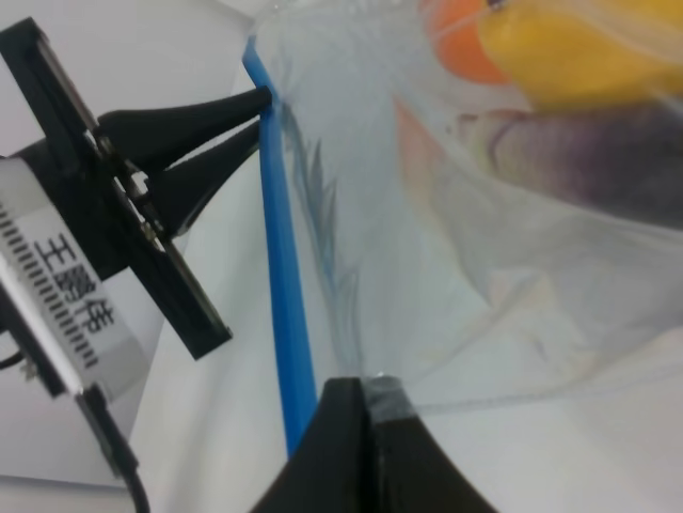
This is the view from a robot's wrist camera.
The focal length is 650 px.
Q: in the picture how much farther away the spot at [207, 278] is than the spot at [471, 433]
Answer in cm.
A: about 35.9 centimeters
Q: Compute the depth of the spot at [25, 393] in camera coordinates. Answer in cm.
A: about 75.9 centimeters
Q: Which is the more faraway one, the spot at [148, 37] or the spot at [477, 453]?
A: the spot at [148, 37]
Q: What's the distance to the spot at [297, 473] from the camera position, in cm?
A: about 8.5 centimeters
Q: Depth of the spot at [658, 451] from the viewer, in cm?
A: about 21.5 centimeters
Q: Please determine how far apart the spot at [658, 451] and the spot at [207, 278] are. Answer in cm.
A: about 49.7 centimeters
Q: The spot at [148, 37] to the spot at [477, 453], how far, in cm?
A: about 61.4 centimeters
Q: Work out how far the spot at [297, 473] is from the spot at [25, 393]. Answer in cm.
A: about 77.6 centimeters
